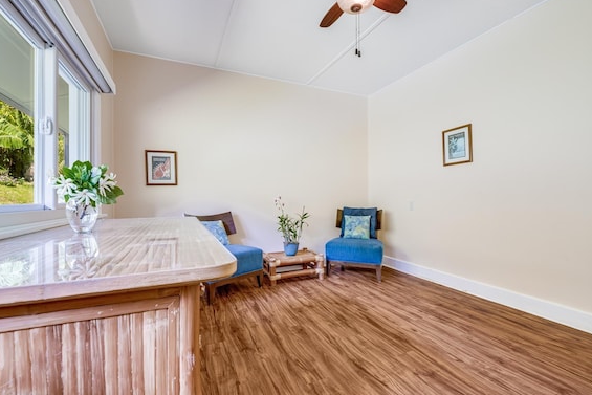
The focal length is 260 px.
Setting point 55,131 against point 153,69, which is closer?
point 55,131

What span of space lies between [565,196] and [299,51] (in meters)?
2.86

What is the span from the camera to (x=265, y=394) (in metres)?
1.40

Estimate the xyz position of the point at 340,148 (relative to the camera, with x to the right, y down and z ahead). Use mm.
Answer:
(692, -771, 4096)

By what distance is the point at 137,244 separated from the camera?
0.86m

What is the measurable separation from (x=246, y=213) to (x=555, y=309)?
10.6ft

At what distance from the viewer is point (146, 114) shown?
3059mm

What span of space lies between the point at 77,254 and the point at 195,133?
279 cm

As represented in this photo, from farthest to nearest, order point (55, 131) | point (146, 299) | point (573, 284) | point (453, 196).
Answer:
point (453, 196), point (573, 284), point (55, 131), point (146, 299)

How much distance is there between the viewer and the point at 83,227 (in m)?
1.18

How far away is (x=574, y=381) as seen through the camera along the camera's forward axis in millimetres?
1459

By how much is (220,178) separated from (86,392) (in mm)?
2964

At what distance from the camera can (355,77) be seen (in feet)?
11.9

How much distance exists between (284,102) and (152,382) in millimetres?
3634

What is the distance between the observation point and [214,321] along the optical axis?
2.21 metres

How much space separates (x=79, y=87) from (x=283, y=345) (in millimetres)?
2580

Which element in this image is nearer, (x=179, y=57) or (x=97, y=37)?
(x=97, y=37)

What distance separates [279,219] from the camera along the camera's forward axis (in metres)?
3.66

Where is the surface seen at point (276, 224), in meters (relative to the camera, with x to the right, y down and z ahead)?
(-0.28, 0.39, 3.67)

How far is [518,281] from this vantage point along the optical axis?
7.87 ft

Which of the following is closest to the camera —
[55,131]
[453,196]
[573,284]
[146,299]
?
[146,299]

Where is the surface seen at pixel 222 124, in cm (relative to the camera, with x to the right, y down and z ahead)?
(-95, -95, 341)
